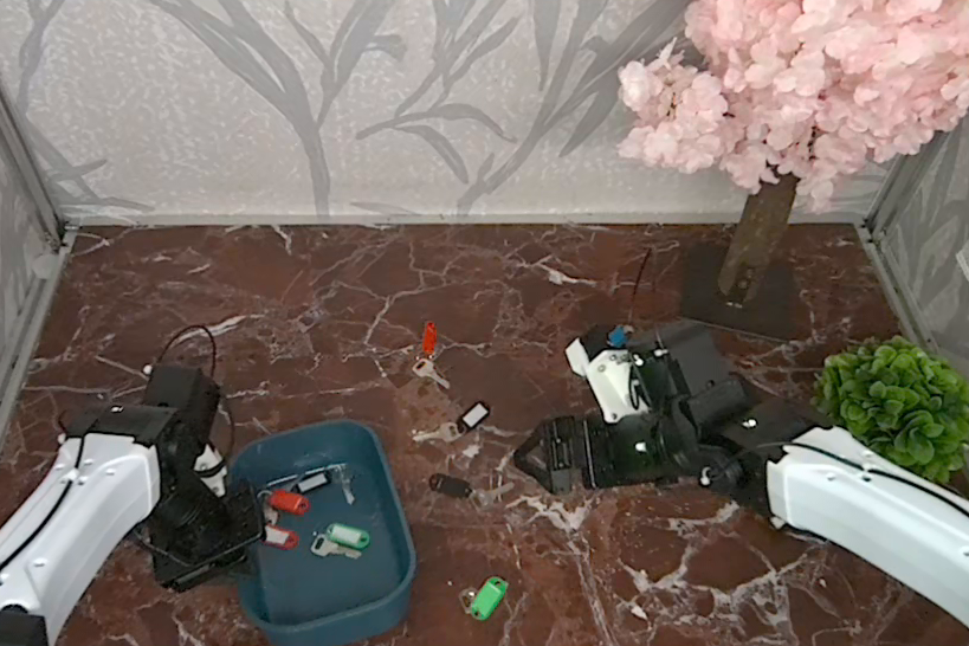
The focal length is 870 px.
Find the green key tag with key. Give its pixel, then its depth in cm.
(484, 603), 88.8 cm
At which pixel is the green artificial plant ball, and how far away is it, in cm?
(899, 396), 87.7 cm
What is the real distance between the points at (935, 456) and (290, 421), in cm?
68.7
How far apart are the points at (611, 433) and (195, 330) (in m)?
0.584
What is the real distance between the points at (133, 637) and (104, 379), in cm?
32.5
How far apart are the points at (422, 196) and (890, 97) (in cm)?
64.7
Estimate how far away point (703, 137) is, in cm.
78.6
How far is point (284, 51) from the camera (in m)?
1.065
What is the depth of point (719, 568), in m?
0.919
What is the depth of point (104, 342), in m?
1.101
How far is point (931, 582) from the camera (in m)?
0.512
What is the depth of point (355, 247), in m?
1.207
